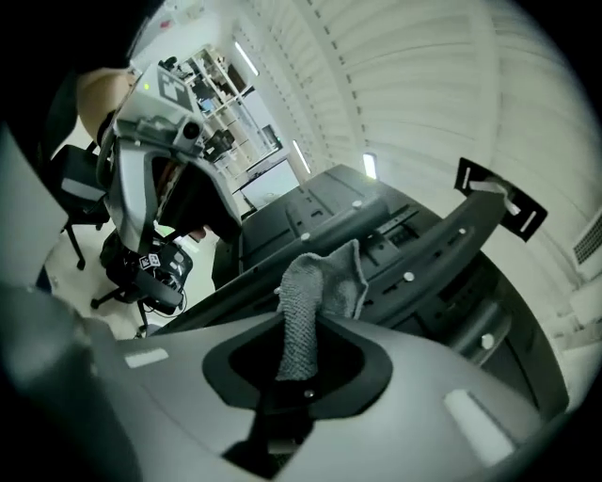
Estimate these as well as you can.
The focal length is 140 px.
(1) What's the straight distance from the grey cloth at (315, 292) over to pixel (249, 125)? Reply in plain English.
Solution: The straight-line distance between the grey cloth at (315, 292) and pixel (249, 125) is 17.4 feet.
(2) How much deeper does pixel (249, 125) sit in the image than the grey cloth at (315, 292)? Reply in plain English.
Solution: Relative to the camera, pixel (249, 125) is deeper than the grey cloth at (315, 292) by 11.4 feet.
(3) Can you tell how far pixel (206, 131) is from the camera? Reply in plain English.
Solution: Looking through the camera, pixel (206, 131) is about 10.0 feet away.
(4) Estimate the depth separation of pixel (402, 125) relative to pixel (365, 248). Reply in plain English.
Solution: The depth of pixel (402, 125) exceeds that of pixel (365, 248) by 3.0 feet.
